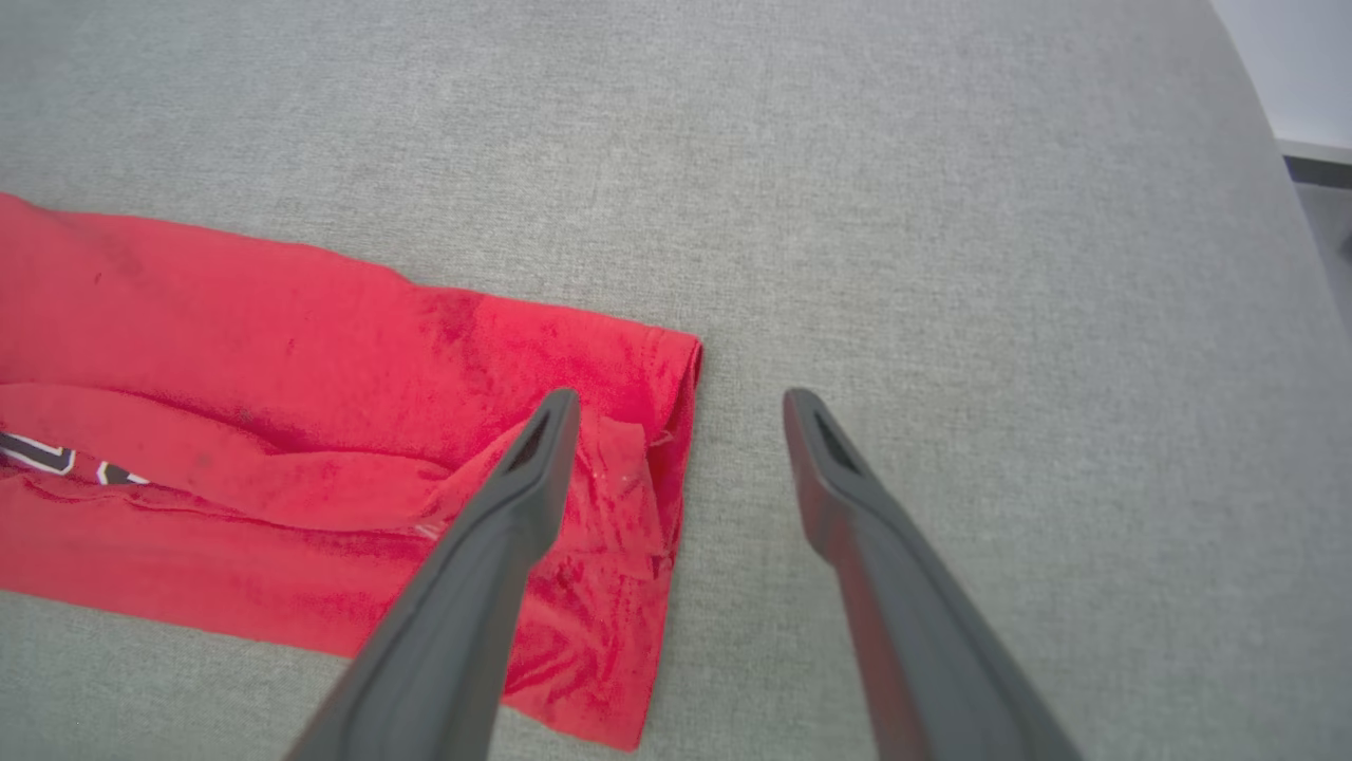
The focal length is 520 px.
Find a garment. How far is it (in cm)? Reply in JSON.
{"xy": [241, 371], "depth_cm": 19.0}
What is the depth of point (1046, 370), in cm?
19.0
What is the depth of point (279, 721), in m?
0.174
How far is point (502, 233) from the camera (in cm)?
21.2
